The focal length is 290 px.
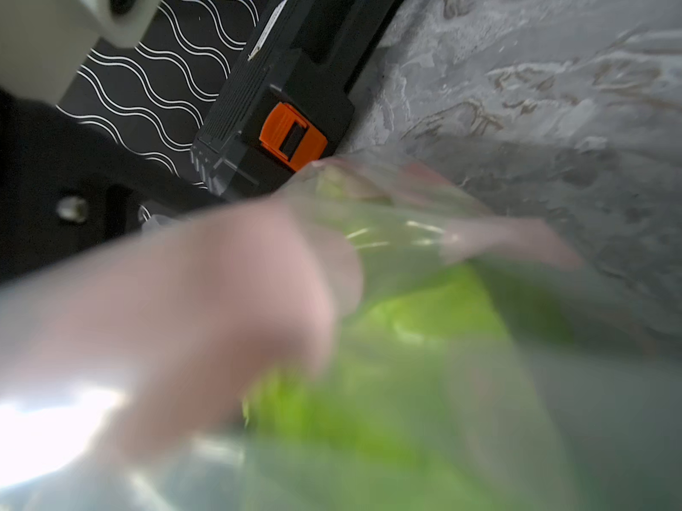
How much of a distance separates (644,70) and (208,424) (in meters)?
0.184

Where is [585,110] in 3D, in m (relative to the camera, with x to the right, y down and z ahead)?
(0.099, -0.055, 0.125)

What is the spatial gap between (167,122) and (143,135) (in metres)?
0.038

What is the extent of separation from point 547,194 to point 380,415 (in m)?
0.106

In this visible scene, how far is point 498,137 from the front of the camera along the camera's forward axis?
147mm

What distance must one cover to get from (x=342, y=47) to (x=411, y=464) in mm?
245

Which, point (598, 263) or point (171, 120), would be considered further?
point (171, 120)

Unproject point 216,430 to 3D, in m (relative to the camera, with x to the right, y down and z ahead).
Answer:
(-0.030, 0.039, 0.067)

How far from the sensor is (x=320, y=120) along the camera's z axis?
0.727 ft

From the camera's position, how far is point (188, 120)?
406mm

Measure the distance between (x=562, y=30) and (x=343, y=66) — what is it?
0.133 meters

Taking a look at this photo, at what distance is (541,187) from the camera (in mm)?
125

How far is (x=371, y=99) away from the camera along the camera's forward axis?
0.244 meters

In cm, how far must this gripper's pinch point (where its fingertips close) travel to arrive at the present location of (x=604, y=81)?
16.4

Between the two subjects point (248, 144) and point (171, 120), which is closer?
point (248, 144)

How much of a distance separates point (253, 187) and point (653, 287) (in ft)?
0.687

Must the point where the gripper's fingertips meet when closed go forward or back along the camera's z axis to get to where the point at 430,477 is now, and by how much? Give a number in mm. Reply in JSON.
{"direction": "back", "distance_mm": 33}

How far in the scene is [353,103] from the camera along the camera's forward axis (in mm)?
263

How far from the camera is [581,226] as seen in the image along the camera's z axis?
0.111 metres

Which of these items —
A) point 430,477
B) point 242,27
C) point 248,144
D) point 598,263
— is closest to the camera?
point 430,477

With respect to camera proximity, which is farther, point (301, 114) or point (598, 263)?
point (301, 114)

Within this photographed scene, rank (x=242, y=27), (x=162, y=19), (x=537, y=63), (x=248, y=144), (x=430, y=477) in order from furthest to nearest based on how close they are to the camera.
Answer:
(x=242, y=27) > (x=162, y=19) > (x=248, y=144) > (x=537, y=63) > (x=430, y=477)

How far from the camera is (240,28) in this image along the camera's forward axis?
400 millimetres

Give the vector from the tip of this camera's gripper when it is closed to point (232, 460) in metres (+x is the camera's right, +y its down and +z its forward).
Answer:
(-0.017, -0.005, -0.031)

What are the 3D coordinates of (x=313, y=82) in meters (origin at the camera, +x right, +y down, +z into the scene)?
(-0.021, -0.120, 0.210)

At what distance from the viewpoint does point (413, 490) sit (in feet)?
0.214

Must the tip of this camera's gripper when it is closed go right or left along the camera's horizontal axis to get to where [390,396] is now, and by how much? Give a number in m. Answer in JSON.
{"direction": "right", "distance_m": 0.021}
